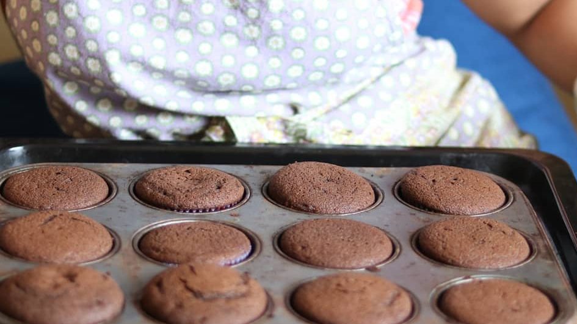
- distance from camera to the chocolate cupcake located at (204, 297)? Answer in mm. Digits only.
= 673
